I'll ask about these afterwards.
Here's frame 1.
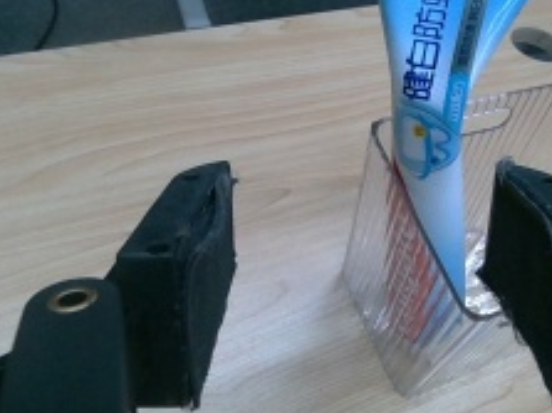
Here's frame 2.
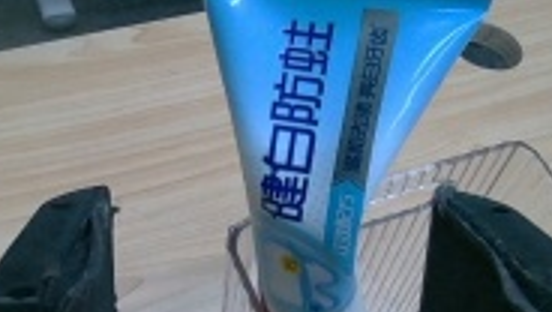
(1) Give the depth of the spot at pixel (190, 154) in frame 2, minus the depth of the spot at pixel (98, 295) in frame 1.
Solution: 10.9 in
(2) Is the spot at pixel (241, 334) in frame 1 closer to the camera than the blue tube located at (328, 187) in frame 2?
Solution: no
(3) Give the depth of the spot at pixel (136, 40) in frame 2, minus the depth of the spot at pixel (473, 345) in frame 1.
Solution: 7.2 in
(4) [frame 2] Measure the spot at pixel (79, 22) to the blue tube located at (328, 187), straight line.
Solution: approximately 52.8 in
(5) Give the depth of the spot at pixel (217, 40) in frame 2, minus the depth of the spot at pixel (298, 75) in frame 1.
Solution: -10.5 in
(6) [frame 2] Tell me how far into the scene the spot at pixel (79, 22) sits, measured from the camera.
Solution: approximately 54.1 in
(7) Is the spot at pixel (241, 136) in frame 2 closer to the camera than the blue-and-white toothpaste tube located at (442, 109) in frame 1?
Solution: yes
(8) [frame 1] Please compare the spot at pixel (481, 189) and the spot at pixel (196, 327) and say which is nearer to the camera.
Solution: the spot at pixel (196, 327)
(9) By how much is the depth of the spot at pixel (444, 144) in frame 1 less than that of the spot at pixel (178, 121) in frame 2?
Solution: 7.0 in
